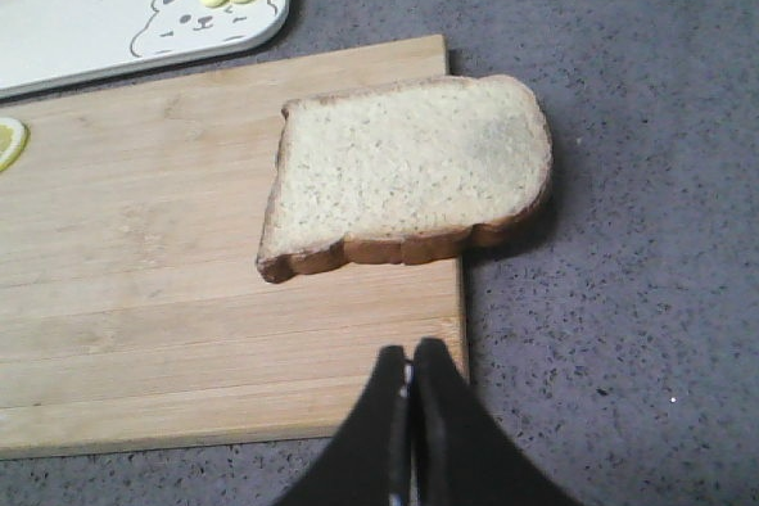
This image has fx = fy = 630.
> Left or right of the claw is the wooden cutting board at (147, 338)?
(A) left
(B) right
(A) left
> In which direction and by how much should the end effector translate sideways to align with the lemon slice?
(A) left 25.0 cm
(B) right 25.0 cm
(A) left 25.0 cm
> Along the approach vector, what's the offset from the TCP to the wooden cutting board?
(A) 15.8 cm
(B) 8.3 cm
(A) 15.8 cm
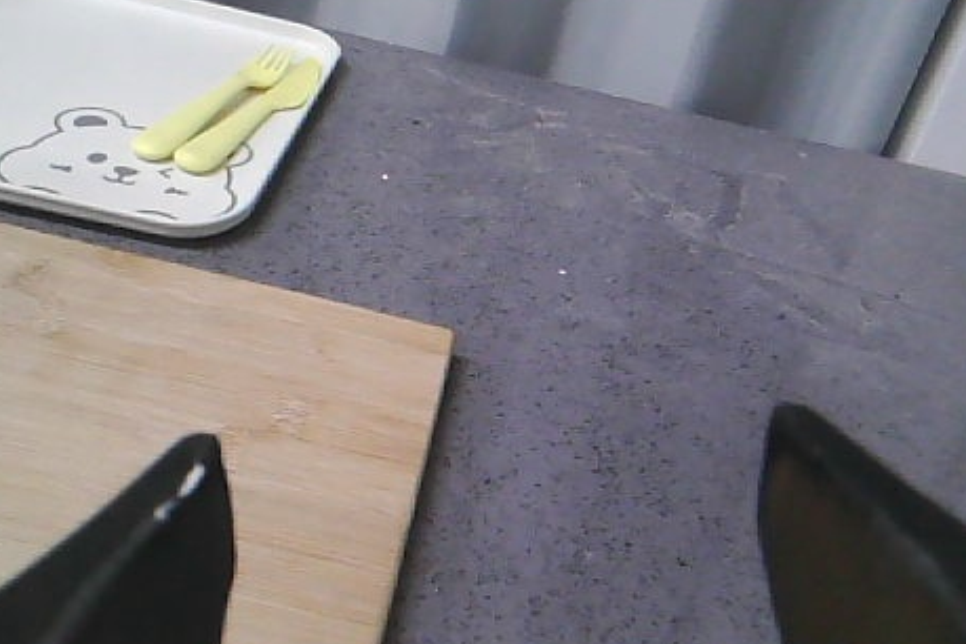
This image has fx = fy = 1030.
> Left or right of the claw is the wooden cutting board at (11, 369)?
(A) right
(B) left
(B) left
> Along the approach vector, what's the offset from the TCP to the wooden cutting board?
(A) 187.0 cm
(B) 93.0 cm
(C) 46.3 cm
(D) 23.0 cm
(D) 23.0 cm
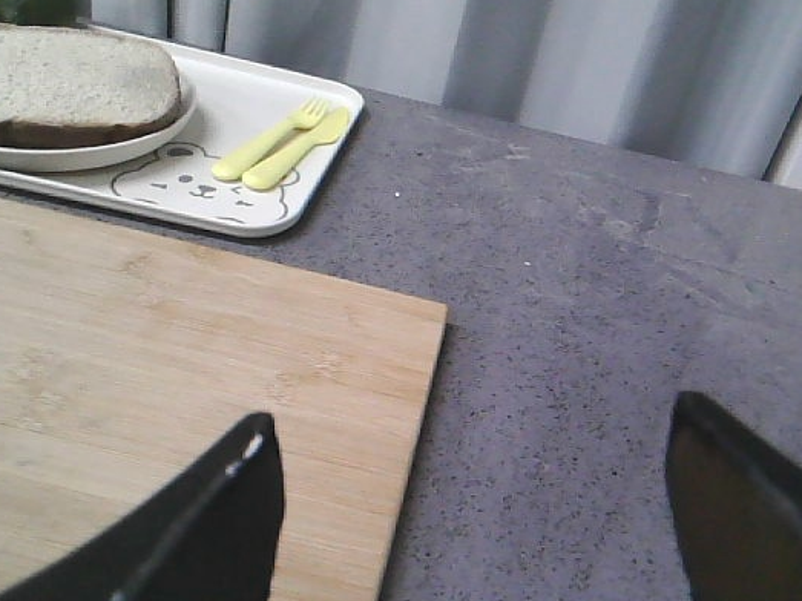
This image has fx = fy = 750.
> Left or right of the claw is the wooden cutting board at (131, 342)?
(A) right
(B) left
(B) left
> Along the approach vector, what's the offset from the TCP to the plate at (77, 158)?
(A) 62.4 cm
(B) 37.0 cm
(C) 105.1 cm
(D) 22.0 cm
(B) 37.0 cm
